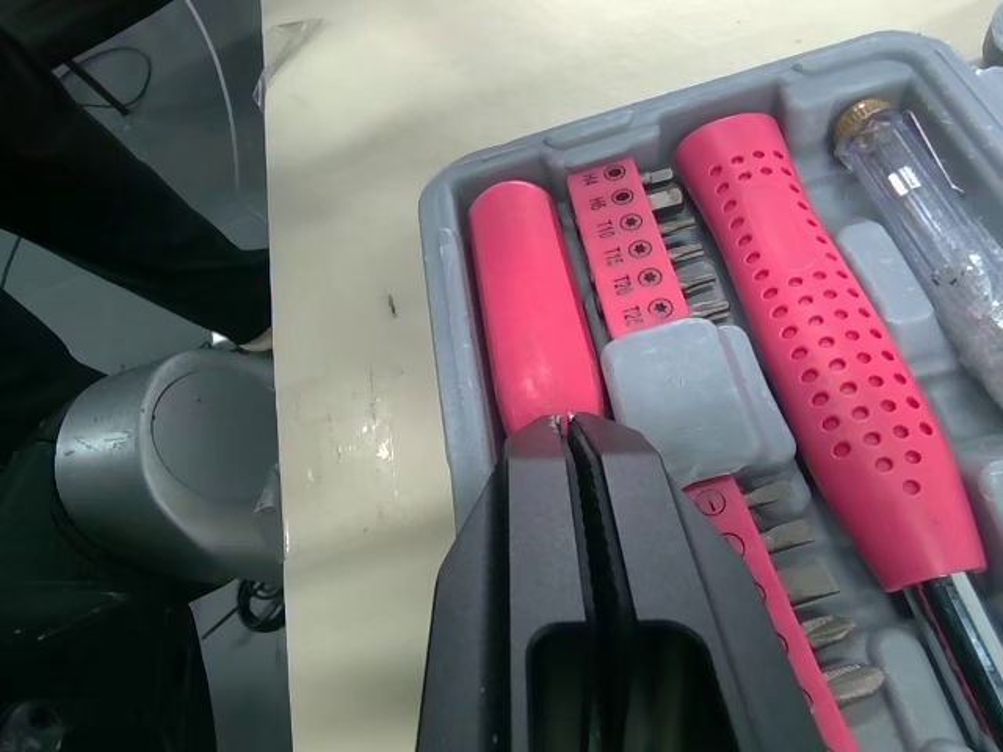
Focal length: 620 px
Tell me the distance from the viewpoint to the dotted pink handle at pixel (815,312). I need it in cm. 11.3 cm
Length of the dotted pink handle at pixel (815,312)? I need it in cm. 10.0 cm
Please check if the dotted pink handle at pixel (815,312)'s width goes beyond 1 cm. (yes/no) yes
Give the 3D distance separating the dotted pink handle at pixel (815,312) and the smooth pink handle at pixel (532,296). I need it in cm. 5.3 cm
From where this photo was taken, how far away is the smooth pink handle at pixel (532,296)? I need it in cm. 12.4 cm
